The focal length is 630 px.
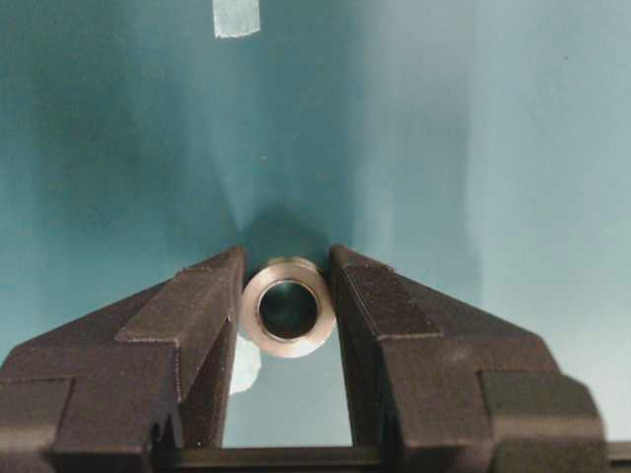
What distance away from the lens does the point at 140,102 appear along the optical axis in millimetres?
148

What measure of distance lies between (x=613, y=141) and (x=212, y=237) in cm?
10.2

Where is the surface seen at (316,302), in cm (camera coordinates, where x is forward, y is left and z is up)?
(15.6, -0.3, -1.7)

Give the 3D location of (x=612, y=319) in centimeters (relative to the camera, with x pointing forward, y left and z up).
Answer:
(16.3, -8.0, -2.3)

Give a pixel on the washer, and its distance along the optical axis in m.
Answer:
[261,313], 0.151 m

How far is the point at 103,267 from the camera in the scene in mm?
154

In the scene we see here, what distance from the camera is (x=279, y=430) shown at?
0.16 m

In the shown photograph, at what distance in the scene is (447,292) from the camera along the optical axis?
0.523 feet

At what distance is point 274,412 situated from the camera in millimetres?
163

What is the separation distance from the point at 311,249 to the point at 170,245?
0.113 feet

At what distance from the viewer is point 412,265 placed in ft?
0.52

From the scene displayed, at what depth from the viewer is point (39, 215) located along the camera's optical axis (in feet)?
0.50

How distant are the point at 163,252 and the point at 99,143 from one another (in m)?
0.03

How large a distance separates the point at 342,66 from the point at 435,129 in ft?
0.09

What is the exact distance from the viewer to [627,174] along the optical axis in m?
0.16
